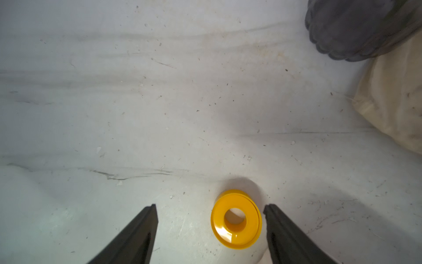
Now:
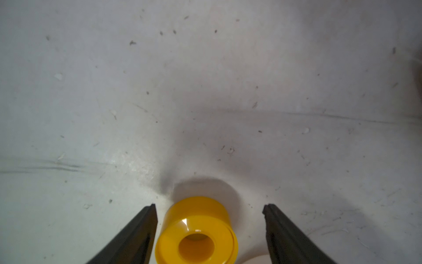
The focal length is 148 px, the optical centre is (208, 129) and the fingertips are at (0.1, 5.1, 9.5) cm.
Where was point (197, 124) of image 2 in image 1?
[229, 144]
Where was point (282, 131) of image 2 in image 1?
[278, 143]
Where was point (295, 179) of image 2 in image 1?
[295, 175]
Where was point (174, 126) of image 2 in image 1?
[217, 146]
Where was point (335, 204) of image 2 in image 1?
[333, 194]
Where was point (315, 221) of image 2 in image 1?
[321, 210]
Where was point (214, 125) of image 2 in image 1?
[237, 144]
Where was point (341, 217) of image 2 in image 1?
[343, 206]
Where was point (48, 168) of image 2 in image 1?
[156, 173]
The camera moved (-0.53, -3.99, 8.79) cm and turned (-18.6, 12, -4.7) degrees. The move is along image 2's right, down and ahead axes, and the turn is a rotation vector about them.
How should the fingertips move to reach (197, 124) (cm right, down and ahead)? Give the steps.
Match in image 1: (229, 144)
Lens distortion: small, but non-square pixels can throw off triangulation
Depth by eye ≈ 9.9 cm
Right of the camera = (x - centre x) · depth / focal length = (197 - 208) · 9.9 / 148 = -0.7 cm
Down from the camera = (y - centre y) · depth / focal length = (124 - 129) · 9.9 / 148 = -0.3 cm
Offset = (right, down, depth) - fingertips = (-0.7, -0.3, 9.9) - (0.1, 5.1, 9.5) = (-0.8, -5.4, 0.4) cm
Between the fingers? no
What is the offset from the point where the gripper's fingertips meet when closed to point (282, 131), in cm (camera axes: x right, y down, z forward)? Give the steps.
Match in image 1: (278, 143)
Lens distortion: small
Without the rotation = (278, 143) rotated by (18.6, -12, 4.7) degrees = (244, 99)
Parallax in x = 244 - 282 = -38 px
Pixels from centre = 244 - 208 = 36 px
Depth = (focal length · move right - pixels from centre · move ahead) / parallax = (148 · (-0.53) - 36 · 8.79) / (-38) = (-78.44 - 316.44) / (-38) = -394.88 / (-38) = 10.4 cm
Right of the camera = (x - centre x) · depth / focal length = (282 - 208) · 10.4 / 148 = 5.2 cm
Down from the camera = (y - centre y) · depth / focal length = (131 - 129) · 10.4 / 148 = 0.1 cm
Offset = (right, down, depth) - fingertips = (5.2, 0.1, 10.4) - (0.1, 5.1, 9.5) = (5.1, -5.0, 0.9) cm
Between the fingers? no
